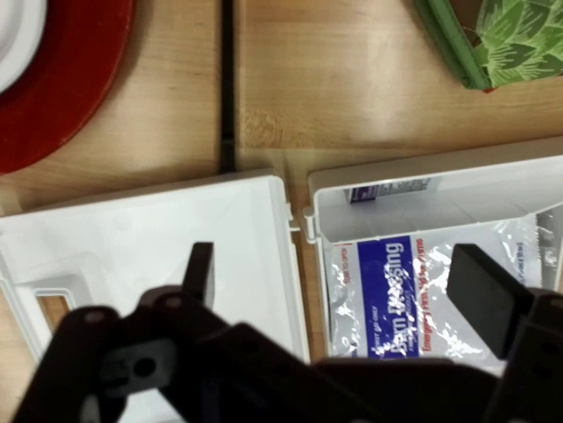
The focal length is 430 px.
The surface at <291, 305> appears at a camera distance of 347 mm.
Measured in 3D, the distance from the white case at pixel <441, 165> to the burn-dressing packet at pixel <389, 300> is 102 mm.
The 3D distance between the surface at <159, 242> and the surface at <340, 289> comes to 137 mm.
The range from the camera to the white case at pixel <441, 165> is 292 mm.
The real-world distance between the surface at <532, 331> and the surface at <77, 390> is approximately 97 mm.
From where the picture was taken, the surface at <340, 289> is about 318 mm away.
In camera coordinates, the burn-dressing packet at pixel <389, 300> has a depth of 316 mm.
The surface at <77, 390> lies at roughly 80 mm from the camera.
